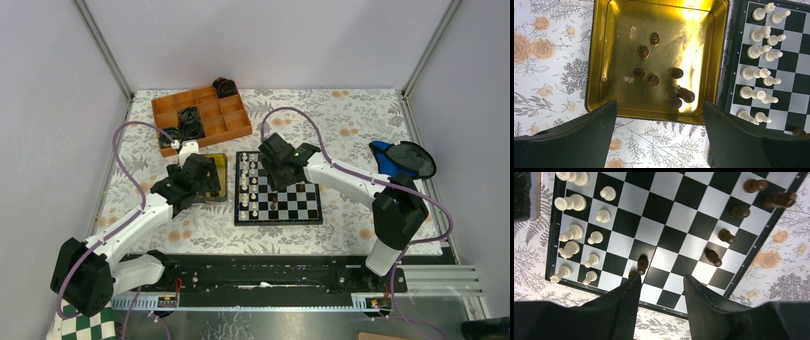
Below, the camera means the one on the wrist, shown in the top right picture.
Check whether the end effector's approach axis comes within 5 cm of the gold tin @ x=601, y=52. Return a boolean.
false
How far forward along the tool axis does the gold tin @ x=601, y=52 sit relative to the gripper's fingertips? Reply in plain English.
Close to 9.4 cm.
